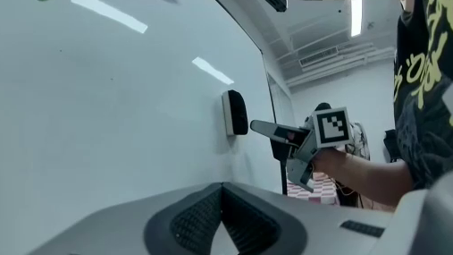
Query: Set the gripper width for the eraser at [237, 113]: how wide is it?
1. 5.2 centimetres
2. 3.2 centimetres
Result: 1.
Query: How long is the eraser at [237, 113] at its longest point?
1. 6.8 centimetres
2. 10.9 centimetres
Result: 2.
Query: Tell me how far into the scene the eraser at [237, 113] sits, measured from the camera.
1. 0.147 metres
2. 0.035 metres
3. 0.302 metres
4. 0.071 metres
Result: 3.
